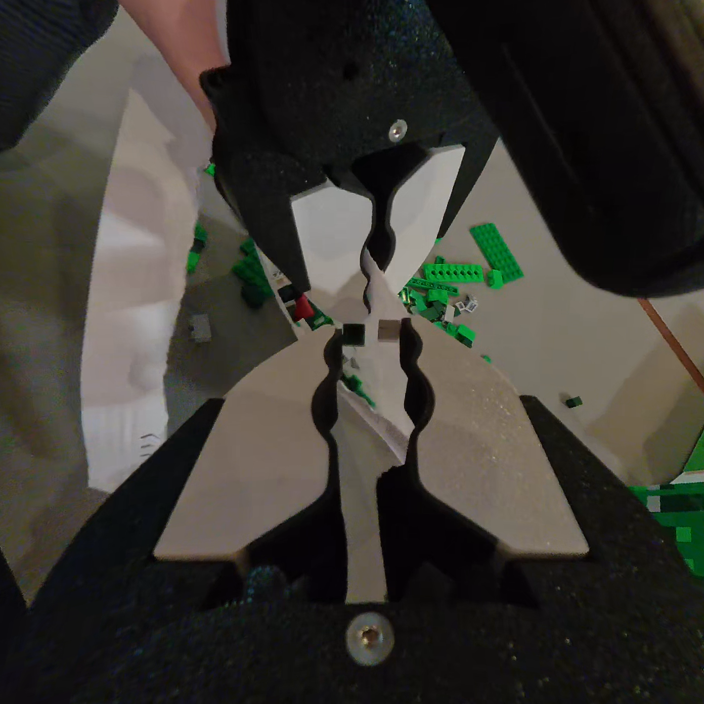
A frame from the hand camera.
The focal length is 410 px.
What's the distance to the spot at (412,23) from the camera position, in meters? Approximately 0.089 m.
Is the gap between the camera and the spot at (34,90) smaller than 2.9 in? No
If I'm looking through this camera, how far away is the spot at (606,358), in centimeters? Maybe 40.3 cm.
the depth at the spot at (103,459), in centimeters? Estimated at 19.0 cm.
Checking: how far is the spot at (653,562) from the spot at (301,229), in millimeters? Looks like 113 mm.
